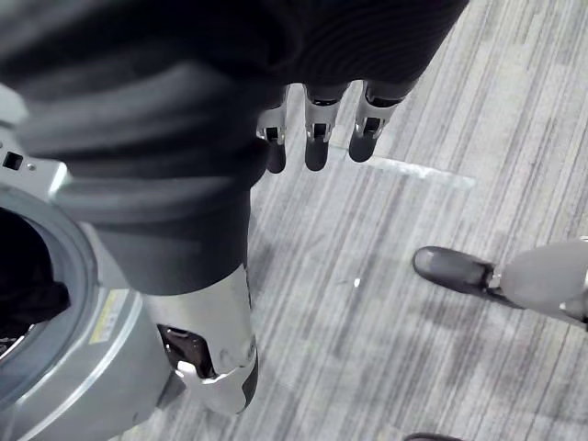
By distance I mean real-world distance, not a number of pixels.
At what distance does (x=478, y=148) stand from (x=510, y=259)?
0.694 ft

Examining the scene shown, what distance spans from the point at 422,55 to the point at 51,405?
0.580m

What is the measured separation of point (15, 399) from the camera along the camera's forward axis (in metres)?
0.362

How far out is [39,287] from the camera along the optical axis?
375mm

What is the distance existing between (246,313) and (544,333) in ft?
1.920

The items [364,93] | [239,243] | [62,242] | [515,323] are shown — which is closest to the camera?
[239,243]

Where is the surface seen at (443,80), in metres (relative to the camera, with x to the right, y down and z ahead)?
(0.321, -0.307, 0.564)

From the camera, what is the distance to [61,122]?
0.046 m

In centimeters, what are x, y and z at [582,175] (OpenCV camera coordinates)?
(50.5, -9.3, 46.0)

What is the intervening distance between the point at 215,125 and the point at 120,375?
56.7cm

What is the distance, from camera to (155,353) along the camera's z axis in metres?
0.537

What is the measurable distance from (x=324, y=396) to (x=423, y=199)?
423 millimetres

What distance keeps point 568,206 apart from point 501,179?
0.109 metres

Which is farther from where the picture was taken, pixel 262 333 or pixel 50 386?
pixel 262 333

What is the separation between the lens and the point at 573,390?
414 millimetres

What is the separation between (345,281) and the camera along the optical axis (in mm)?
555

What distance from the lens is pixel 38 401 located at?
14.98 inches

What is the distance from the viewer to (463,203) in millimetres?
512

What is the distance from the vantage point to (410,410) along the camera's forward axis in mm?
480

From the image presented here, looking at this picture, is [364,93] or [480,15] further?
[480,15]

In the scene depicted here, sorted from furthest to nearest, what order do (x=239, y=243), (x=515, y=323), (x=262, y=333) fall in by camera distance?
(x=262, y=333)
(x=515, y=323)
(x=239, y=243)

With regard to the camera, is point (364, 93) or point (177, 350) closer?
point (177, 350)

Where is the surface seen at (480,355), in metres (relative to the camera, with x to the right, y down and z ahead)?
(0.328, 0.210, 0.463)
